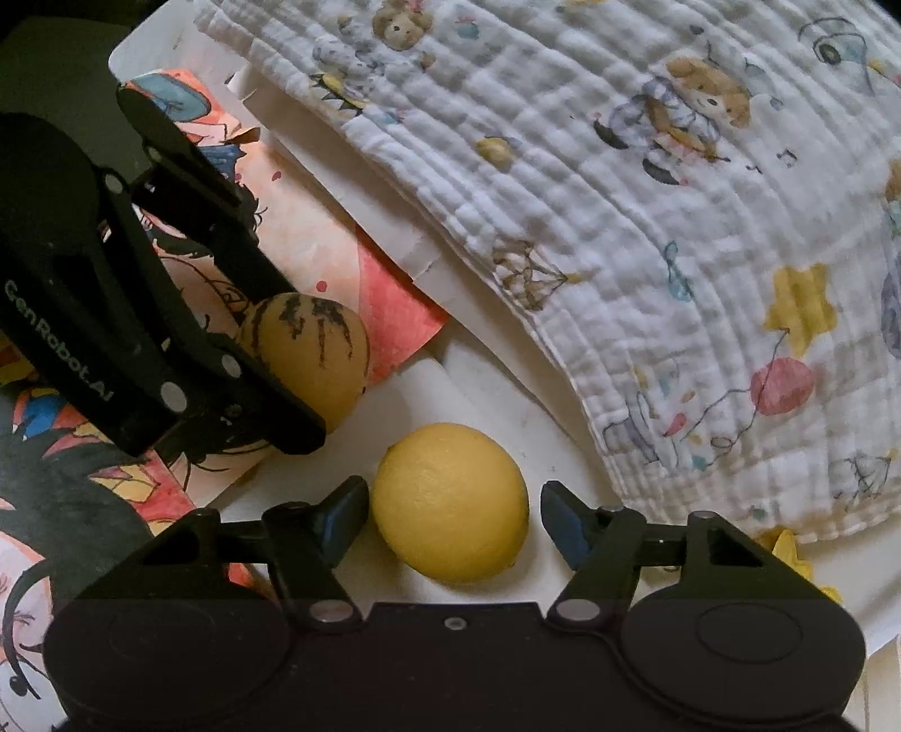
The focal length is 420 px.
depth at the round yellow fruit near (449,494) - 5 inches.
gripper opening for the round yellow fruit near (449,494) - 2 inches.
